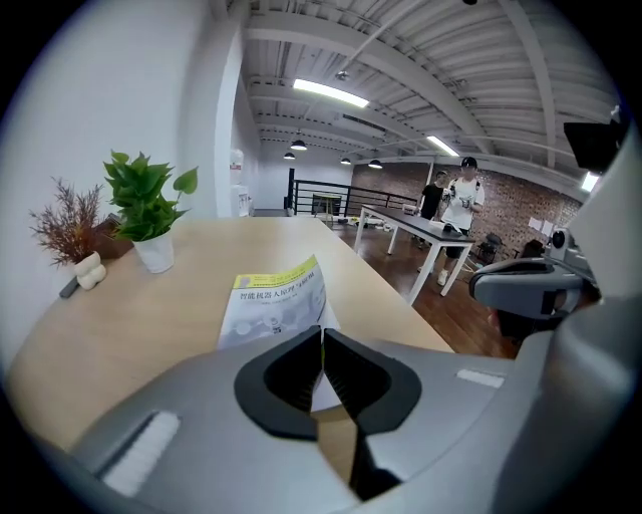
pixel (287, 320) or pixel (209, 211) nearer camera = pixel (287, 320)
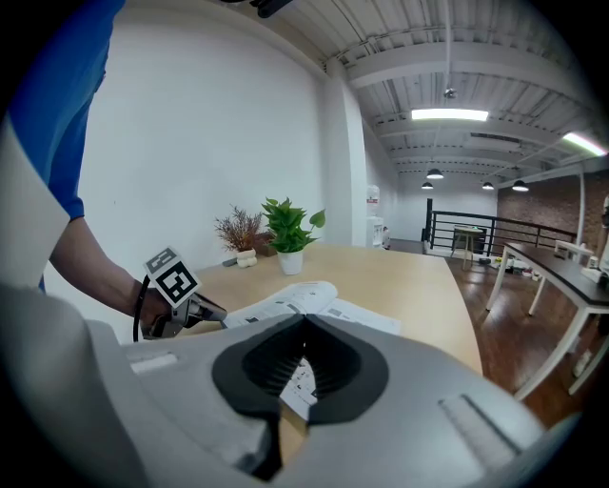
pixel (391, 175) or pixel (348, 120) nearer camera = pixel (348, 120)
